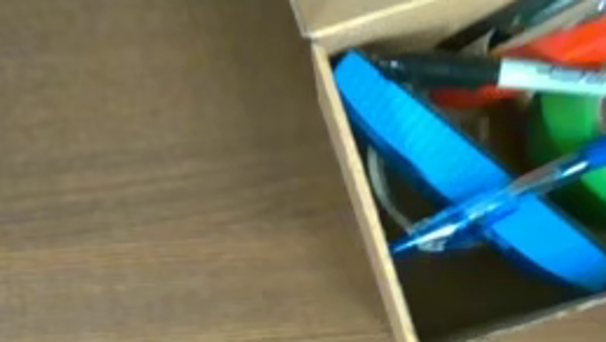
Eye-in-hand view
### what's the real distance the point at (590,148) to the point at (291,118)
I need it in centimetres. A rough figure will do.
It comes to 16cm.

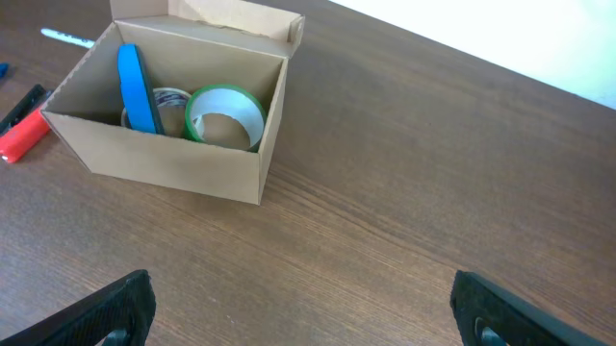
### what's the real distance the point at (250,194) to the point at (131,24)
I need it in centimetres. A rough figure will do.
It comes to 22cm.

